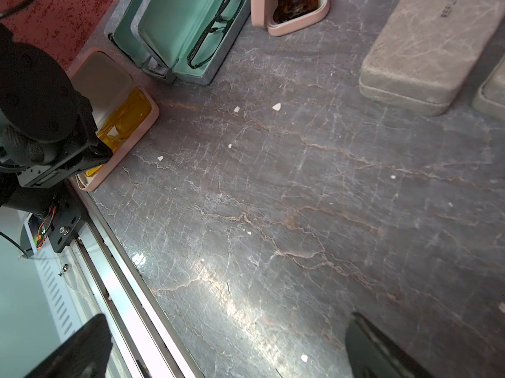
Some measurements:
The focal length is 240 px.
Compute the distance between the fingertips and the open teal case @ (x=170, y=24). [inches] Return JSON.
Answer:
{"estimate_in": 13.4}
